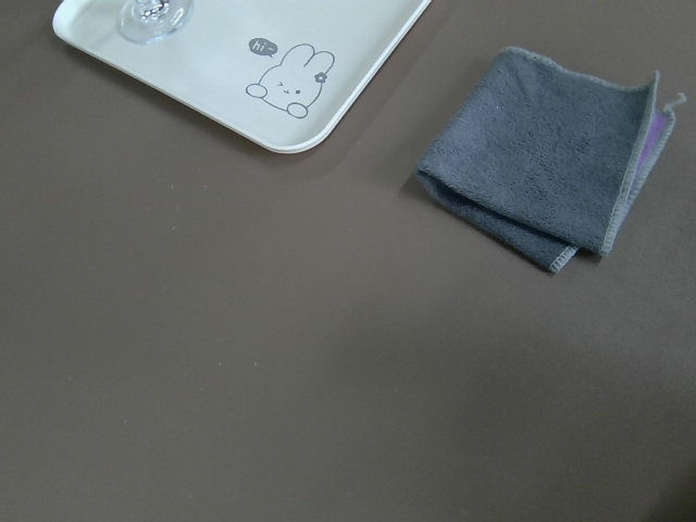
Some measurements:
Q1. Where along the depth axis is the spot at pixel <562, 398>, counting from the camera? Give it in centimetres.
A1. 27.6

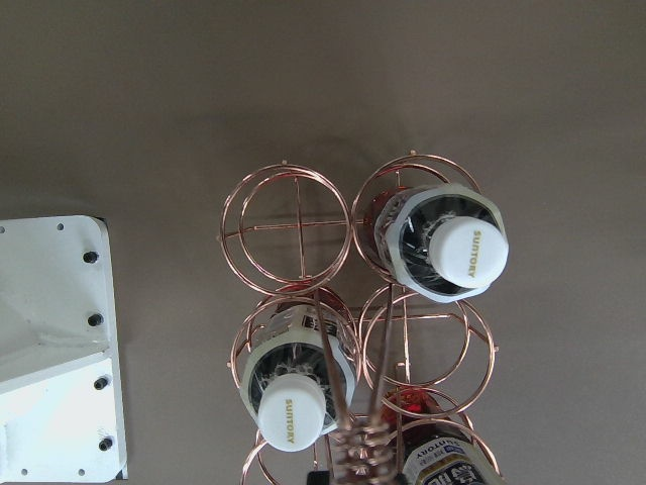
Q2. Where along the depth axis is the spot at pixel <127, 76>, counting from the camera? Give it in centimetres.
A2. 44.1

